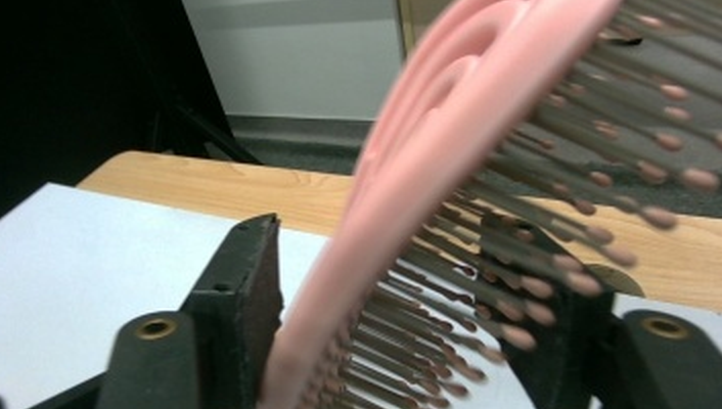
measured distance the surface at x=172, y=131 to the surface at x=119, y=248 ... 4.1 feet.
the surface at x=119, y=248 camera range ... 1.2 feet.
the surface at x=68, y=76 vs the surface at x=350, y=142 nearer camera ... The surface at x=68, y=76.
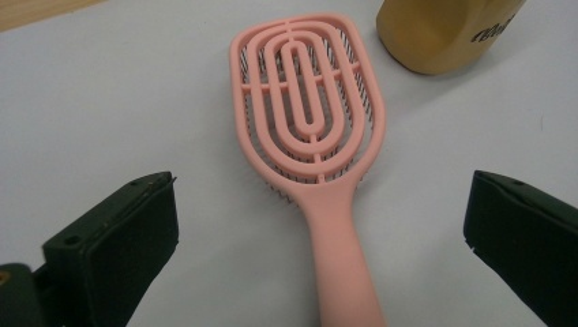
measured distance the surface at x=348, y=126 to the surface at x=278, y=48 ... 0.2 feet.
the surface at x=533, y=153 camera range ... 0.6 feet.
the surface at x=278, y=48 vs the surface at x=186, y=304 nearer camera ... The surface at x=186, y=304.
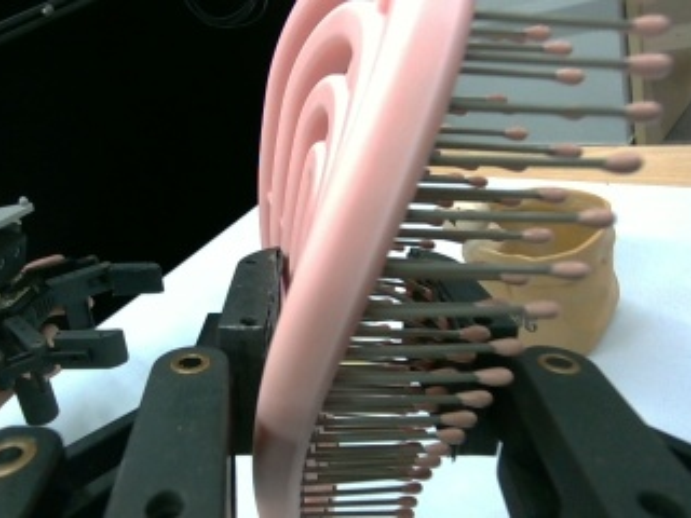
measured distance the surface at x=20, y=298 to the surface at x=221, y=447 ... 1.0 feet.
the surface at x=98, y=421 camera range ... 1.3 feet.
the surface at x=219, y=303 vs the surface at x=629, y=229 nearer camera ... The surface at x=629, y=229.
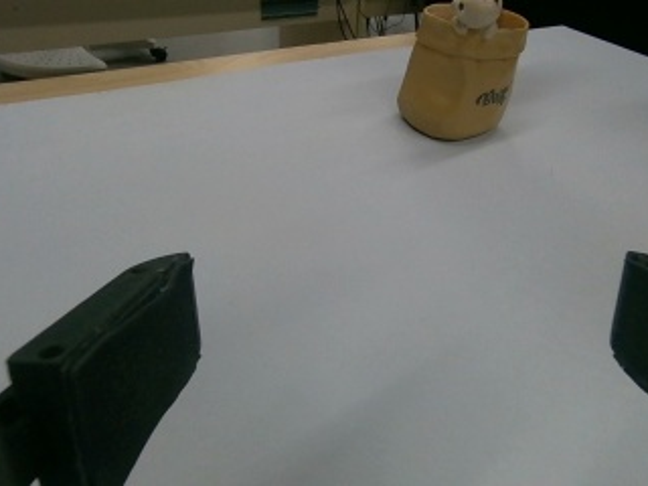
measured distance the surface at x=434, y=235 to the surface at x=75, y=298 ... 0.6 feet.
the surface at x=412, y=92 camera range ... 1.0 feet.
the surface at x=434, y=235 vs the surface at x=250, y=306 nearer camera ... The surface at x=250, y=306.
